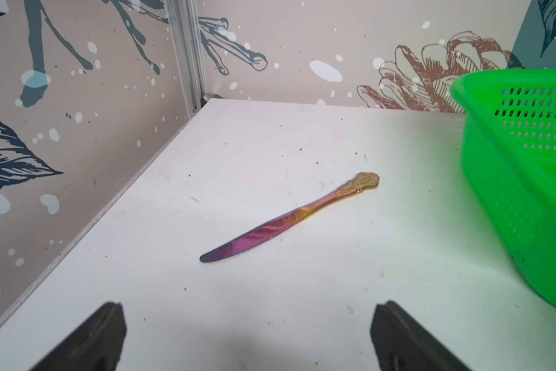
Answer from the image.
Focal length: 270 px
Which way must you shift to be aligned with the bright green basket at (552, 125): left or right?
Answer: Right
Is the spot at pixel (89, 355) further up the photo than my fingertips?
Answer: No
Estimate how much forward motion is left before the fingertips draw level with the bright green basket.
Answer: 9.2 inches
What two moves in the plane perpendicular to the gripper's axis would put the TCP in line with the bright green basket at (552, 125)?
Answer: Right 13.9 inches and down 0.8 inches
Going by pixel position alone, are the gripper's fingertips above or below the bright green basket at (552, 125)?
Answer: Below
